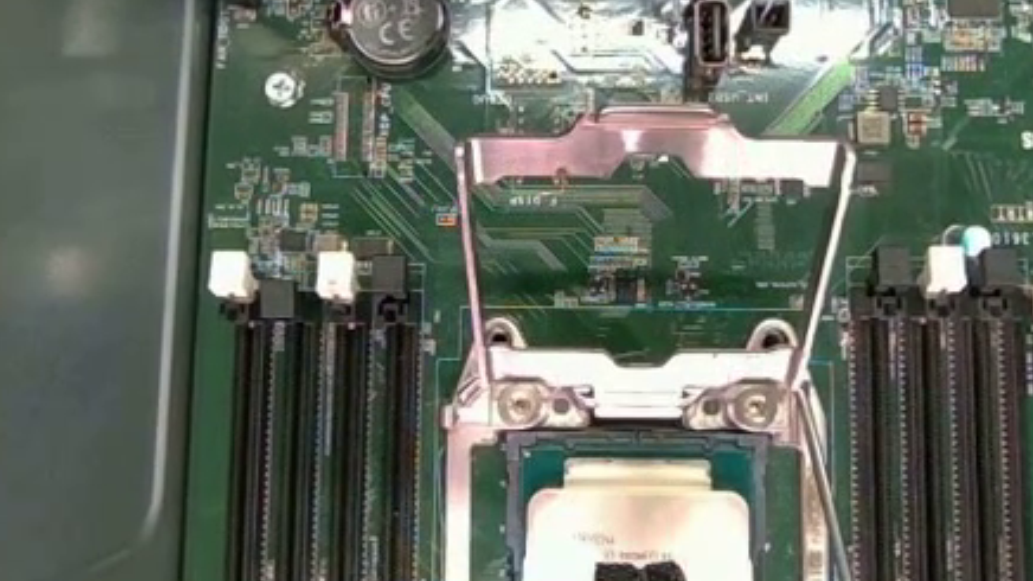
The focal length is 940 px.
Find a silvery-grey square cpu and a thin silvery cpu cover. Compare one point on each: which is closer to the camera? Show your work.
Silvery-grey square cpu: at (614, 496), depth ~ 18.0 cm
Thin silvery cpu cover: at (650, 124), depth ~ 13.9 cm
Compare the depths: 13.9 < 18.0
Answer: thin silvery cpu cover
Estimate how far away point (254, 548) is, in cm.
18.3
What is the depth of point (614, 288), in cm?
19.3
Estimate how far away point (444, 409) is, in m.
0.188
